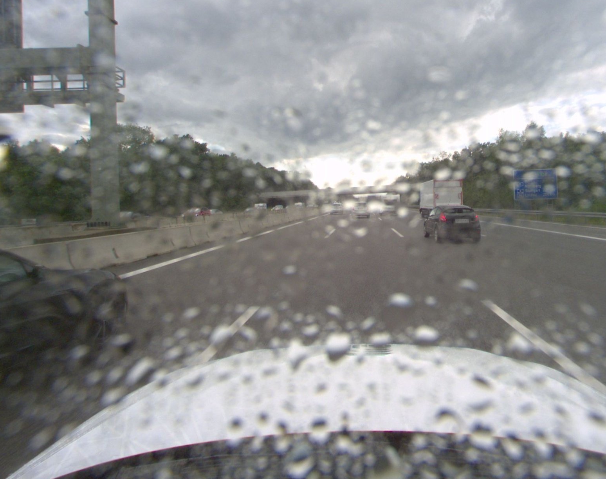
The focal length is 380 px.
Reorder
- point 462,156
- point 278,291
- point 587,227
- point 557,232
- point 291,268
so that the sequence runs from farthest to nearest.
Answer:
point 462,156 → point 587,227 → point 557,232 → point 291,268 → point 278,291

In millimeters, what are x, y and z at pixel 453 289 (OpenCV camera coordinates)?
(2682, 877, 6564)

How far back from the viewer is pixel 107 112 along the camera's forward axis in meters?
13.7

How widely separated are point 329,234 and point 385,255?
29.7 ft

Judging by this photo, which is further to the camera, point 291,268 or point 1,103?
point 1,103

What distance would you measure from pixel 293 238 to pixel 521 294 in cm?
1292

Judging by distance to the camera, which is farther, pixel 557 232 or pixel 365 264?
pixel 557 232

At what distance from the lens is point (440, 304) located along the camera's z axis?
5.72 m

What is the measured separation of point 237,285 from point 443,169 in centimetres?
2670

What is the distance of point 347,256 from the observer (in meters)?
11.4

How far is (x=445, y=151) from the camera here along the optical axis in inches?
1170

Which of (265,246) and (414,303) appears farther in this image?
(265,246)

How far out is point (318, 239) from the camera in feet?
56.8

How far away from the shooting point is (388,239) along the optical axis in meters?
16.2

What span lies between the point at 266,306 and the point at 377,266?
4045 mm

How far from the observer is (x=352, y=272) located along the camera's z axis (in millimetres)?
8693

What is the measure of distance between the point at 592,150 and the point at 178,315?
5956 cm

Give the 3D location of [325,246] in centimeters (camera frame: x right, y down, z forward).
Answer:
(89, 24, 1438)

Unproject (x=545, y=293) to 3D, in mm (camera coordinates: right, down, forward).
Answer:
(4046, 904, 5963)

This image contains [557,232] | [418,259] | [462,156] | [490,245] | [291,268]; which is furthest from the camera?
[462,156]

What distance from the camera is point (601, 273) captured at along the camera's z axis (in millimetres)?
7420

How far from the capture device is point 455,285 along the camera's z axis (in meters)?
7.00

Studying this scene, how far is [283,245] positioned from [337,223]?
16.9 meters
